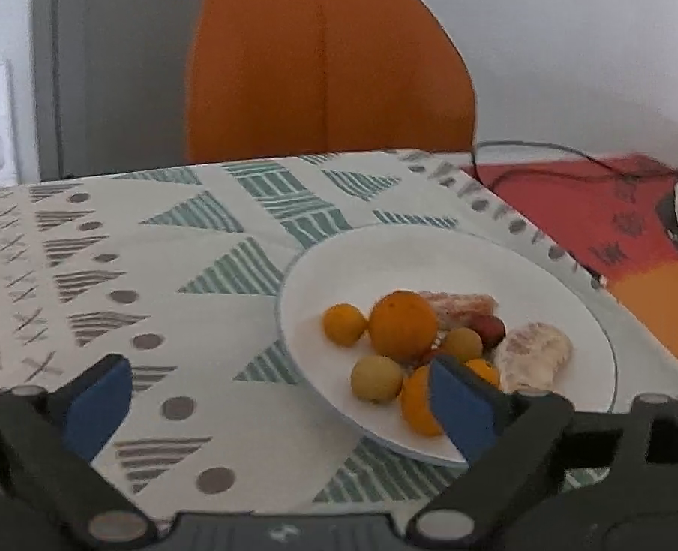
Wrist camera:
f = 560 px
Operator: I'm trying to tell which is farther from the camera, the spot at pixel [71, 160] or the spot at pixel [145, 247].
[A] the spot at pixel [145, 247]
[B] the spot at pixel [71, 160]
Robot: B
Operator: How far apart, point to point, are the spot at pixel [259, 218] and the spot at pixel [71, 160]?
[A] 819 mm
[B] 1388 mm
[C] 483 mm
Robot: B
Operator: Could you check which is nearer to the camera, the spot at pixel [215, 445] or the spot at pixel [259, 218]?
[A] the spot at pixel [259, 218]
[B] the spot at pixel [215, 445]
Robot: B
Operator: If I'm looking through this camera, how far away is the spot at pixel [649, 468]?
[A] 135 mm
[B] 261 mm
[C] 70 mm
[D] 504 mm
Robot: C
